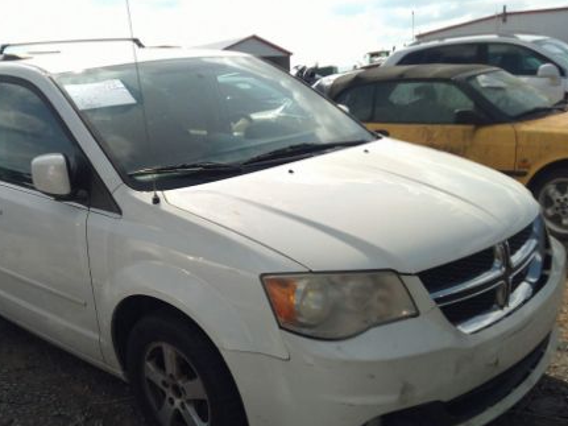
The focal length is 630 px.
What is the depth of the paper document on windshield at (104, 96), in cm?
298.8
